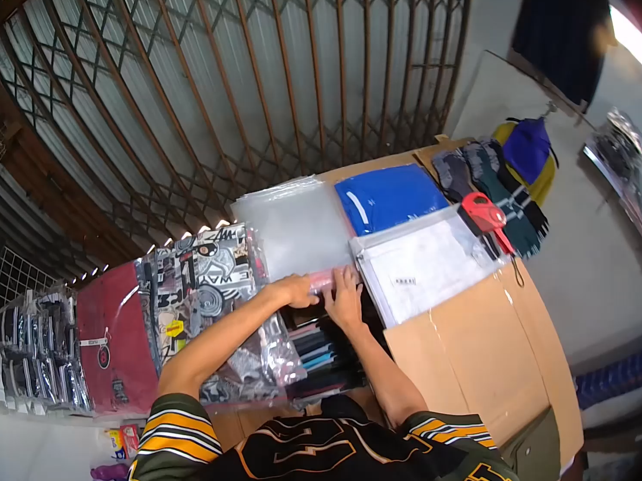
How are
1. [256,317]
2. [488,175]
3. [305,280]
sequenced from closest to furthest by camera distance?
[256,317]
[305,280]
[488,175]

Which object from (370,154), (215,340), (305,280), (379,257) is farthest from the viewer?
(370,154)

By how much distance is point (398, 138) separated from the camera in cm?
177.8

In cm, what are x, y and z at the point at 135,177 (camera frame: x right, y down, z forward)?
(-108.7, -37.9, 125.4)

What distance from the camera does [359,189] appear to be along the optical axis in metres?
0.917

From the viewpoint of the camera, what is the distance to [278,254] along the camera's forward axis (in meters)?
0.778

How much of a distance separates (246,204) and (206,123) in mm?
673

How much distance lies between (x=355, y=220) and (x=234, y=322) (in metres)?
0.529

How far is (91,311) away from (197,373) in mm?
386

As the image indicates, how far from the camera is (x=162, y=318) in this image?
0.508 m

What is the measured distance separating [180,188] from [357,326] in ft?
4.744

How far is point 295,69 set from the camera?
1237 mm

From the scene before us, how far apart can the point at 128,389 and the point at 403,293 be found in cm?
69.0

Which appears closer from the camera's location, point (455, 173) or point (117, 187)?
point (455, 173)

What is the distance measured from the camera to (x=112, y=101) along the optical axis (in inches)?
34.22

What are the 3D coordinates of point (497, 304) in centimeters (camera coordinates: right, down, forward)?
(48.4, 16.9, 58.8)

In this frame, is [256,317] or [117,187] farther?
[117,187]

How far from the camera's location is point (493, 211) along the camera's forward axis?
698mm

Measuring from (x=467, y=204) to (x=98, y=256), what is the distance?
2507 millimetres

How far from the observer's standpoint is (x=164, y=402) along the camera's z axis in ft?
0.863

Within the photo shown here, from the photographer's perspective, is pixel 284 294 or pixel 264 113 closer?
pixel 284 294

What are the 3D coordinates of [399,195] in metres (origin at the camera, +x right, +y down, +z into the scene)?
(0.276, -0.154, 0.890)

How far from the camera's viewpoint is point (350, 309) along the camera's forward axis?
0.600 m
